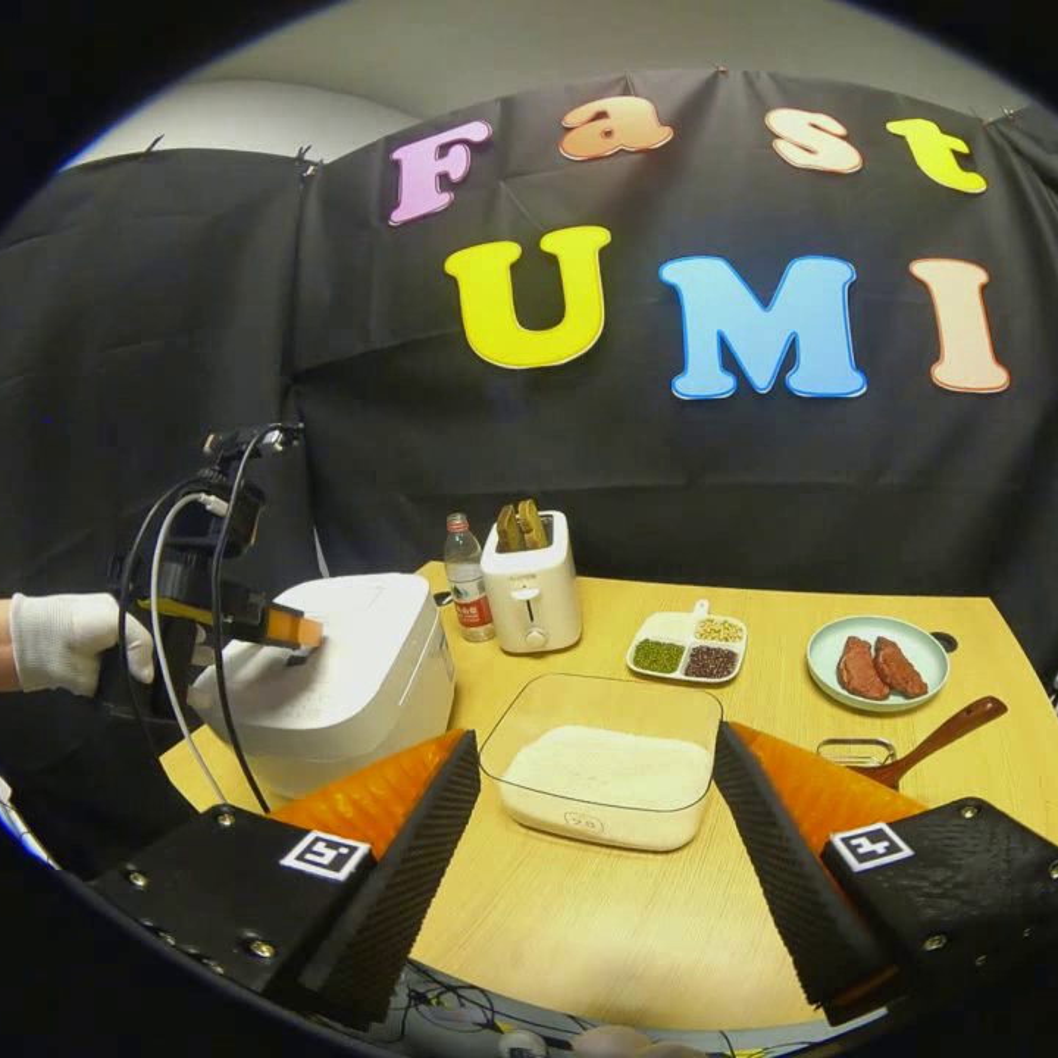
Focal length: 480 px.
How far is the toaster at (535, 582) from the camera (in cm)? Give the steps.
Physical size ≈ 12.4 cm
Opposite edges: (484, 589), (575, 577)
Apparent size = √((575 − 484)² + (589 − 577)²) = 92 px
Depth = focal length × physical size / apparent size = 480 × 12.4 / 92 = 64.7 cm
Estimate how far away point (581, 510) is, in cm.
88.8
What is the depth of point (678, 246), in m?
0.673
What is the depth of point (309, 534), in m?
1.086
